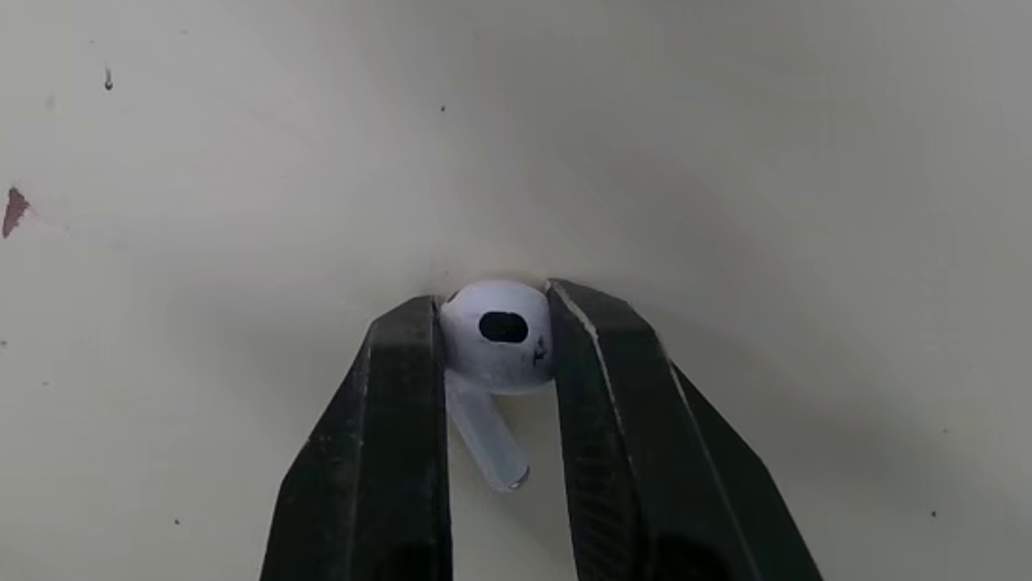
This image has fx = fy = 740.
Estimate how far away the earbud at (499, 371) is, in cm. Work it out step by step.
Actual span ≈ 3.0 cm
Edge pixels: (491, 278), (510, 492)
Span in the image = √((510 − 491)² + (492 − 278)²) = 215 px
Depth = focal length × actual span / span in the image = 740 × 3.0 / 215 = 10.3 cm
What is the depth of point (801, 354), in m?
0.105
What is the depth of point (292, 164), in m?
0.101
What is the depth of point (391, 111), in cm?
9.9
